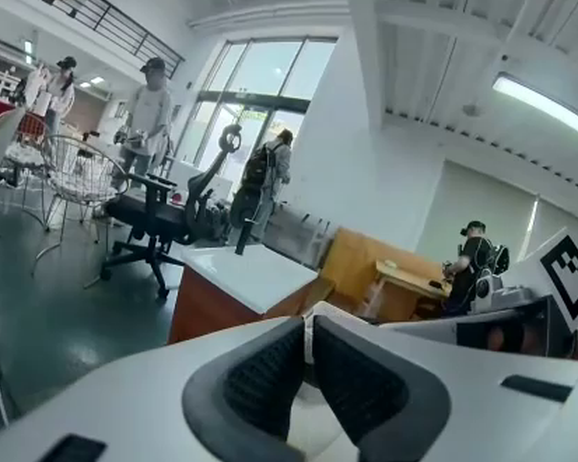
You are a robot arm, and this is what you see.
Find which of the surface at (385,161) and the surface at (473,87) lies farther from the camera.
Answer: the surface at (385,161)
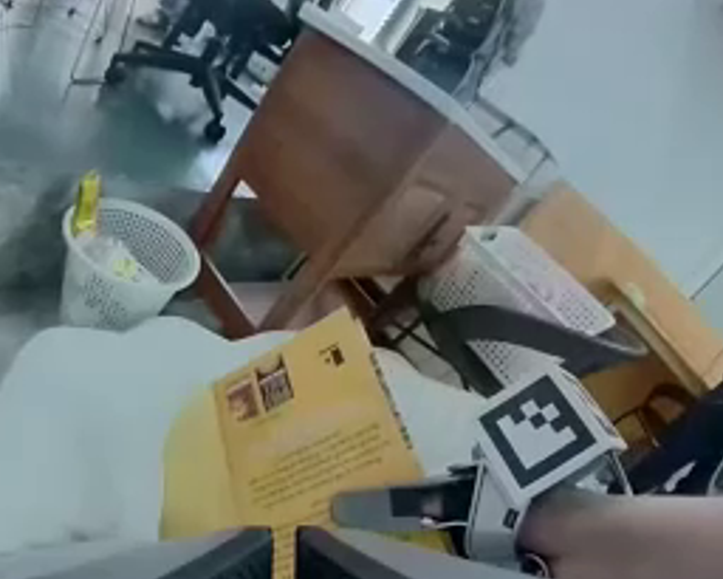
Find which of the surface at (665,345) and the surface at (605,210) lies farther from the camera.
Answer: the surface at (605,210)
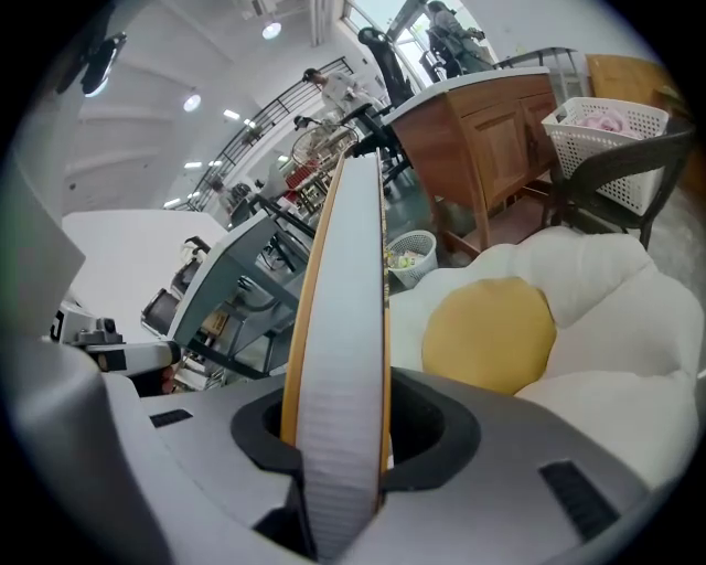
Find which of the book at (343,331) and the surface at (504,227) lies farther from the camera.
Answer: the surface at (504,227)
